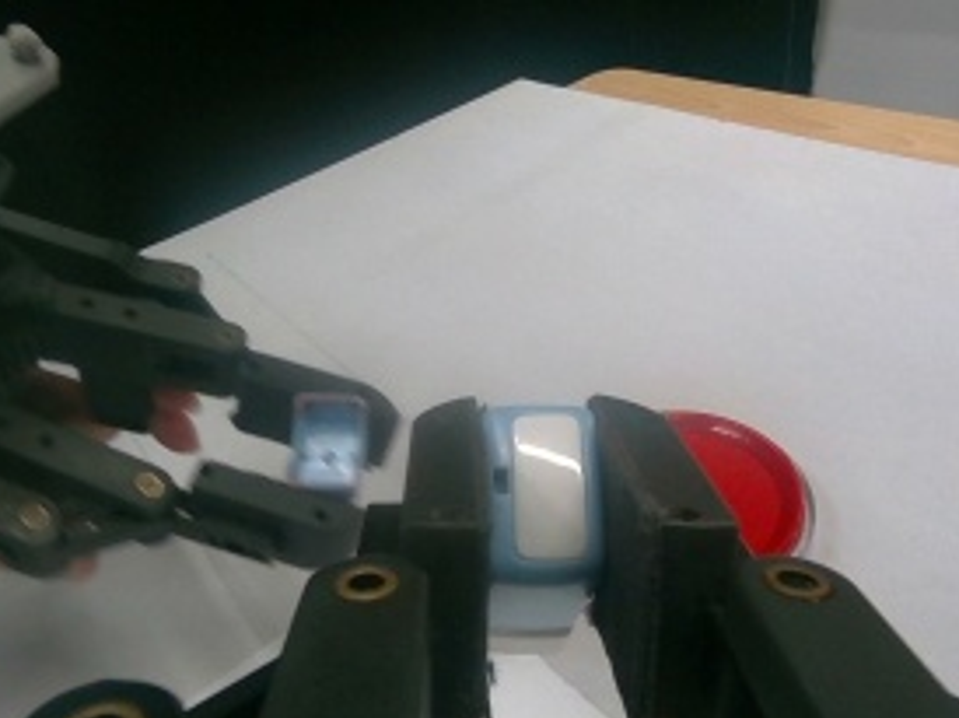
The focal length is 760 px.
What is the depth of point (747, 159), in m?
0.424
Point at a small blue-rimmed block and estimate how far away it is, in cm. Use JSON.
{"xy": [537, 436], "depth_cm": 9.4}
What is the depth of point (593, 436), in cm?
9.5
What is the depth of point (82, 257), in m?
0.185
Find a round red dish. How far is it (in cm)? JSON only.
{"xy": [750, 467], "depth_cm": 23.7}
